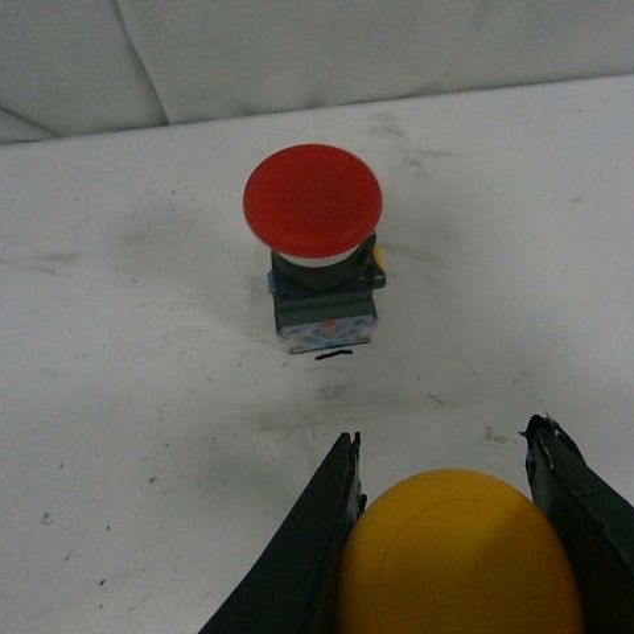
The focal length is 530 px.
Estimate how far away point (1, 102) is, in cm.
21.5
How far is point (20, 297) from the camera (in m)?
0.208
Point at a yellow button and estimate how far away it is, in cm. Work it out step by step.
Location: (461, 562)
Edge pixels: (345, 551), (563, 551)
Span in pixels = 563 − 345 = 218 px
Real span ≈ 3.2 cm
Depth = focal length × real span / span in pixels = 530 × 3.2 / 218 = 7.8 cm
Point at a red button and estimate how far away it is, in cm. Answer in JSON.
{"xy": [313, 201], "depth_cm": 14.5}
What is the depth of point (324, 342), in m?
0.199
